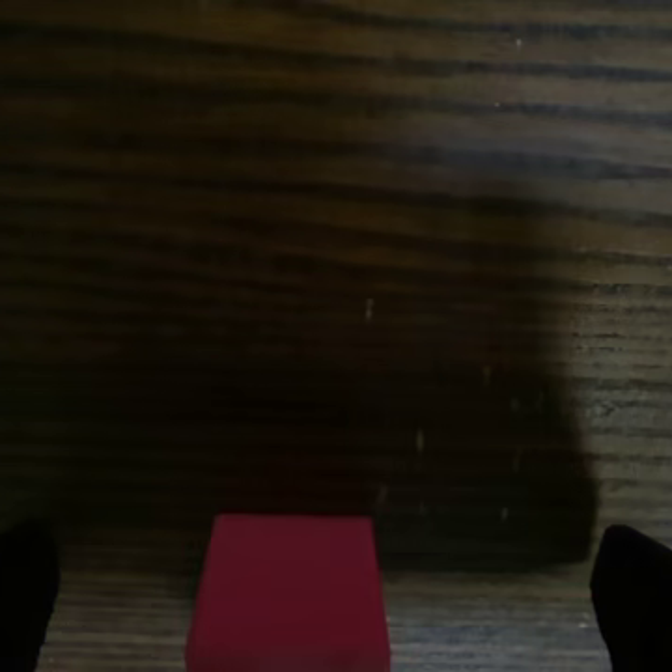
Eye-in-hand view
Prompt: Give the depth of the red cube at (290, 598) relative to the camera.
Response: 84 mm

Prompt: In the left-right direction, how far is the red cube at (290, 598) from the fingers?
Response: left: 3 mm

